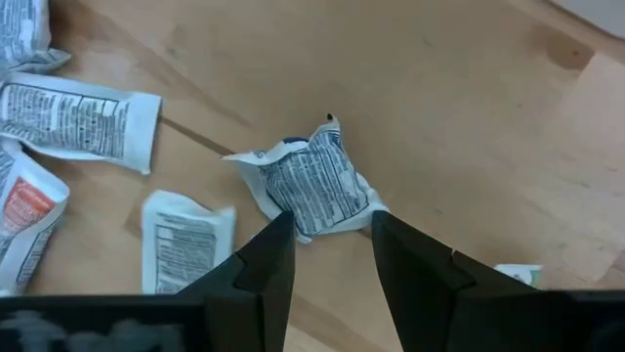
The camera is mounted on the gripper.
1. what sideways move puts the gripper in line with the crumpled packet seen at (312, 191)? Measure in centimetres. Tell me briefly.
Maybe 0.9 centimetres to the left.
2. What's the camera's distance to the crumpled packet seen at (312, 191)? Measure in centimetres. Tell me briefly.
Approximately 10.7 centimetres.
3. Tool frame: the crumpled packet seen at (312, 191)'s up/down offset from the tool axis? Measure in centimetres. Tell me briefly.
A correction of 1.3 centimetres up.
